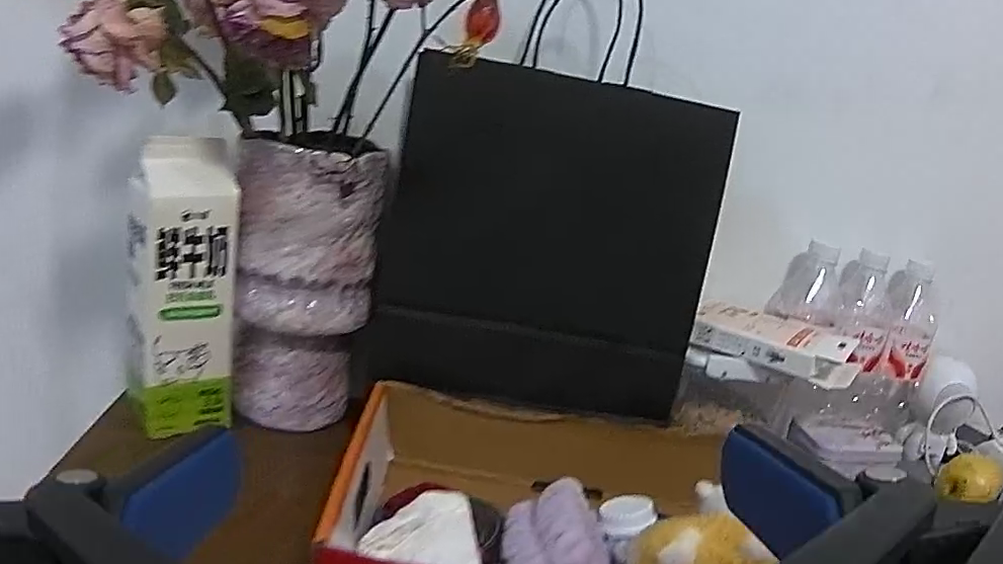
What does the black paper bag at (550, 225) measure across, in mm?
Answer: 253 mm.
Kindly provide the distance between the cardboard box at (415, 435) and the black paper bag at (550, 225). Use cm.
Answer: 20 cm.
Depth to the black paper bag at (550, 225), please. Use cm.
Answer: 58 cm.
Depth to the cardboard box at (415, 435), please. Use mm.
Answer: 589 mm.
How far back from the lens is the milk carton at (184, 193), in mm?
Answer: 526 mm.
